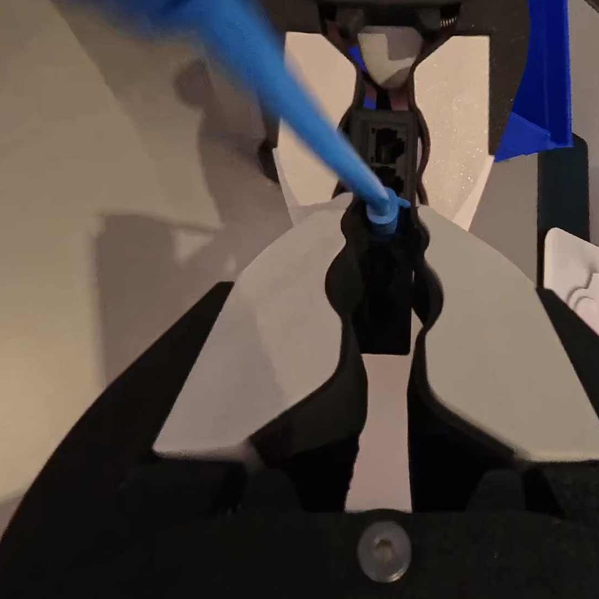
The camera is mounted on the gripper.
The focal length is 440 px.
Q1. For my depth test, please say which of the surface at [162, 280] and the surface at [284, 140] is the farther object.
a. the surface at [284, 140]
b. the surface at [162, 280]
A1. b

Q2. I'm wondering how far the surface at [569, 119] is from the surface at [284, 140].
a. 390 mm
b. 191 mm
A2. a

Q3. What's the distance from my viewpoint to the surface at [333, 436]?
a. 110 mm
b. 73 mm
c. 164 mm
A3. b

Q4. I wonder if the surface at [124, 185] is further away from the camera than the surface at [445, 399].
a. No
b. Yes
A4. b

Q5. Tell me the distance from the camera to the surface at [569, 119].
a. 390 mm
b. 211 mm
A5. a

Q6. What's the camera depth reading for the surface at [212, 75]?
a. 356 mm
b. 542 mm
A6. a

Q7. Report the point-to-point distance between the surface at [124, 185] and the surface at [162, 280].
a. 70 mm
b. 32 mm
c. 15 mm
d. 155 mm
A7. a

